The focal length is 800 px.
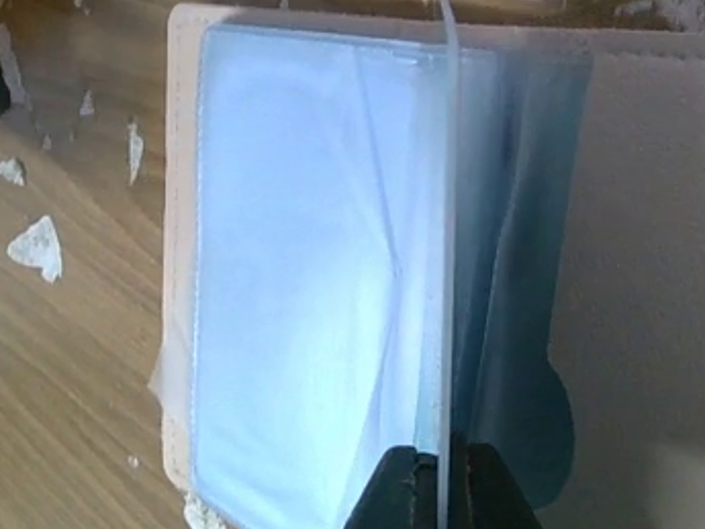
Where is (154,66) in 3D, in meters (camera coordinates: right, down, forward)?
(-0.044, -0.045, 0.182)

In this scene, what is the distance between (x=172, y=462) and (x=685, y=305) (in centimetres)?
13.4

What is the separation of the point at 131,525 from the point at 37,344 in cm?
6.2

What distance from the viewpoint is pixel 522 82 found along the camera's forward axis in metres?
0.108

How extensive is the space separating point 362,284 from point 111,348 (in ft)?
0.339

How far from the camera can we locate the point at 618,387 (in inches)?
4.04

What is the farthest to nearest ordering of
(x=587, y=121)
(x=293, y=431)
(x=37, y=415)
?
(x=37, y=415) > (x=293, y=431) > (x=587, y=121)

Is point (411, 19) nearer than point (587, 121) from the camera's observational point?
No

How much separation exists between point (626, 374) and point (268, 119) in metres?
0.074

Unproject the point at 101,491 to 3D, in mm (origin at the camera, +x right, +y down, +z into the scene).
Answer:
(-65, 59, 222)

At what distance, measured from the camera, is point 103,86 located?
199 millimetres

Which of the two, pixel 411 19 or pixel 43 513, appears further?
pixel 43 513

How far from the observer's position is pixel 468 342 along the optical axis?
0.375ft

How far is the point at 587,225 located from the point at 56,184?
16.3 centimetres

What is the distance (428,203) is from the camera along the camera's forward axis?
0.383 ft

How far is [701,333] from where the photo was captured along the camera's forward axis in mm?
94

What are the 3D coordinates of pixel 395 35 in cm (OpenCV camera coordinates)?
(0.7, -3.8, 13.0)

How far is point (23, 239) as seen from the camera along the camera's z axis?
0.787 ft

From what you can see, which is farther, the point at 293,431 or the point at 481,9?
the point at 293,431

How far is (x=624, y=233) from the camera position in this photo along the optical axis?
0.326ft

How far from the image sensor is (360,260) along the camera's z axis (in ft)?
0.420

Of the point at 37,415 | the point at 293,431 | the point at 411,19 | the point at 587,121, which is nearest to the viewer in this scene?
the point at 587,121
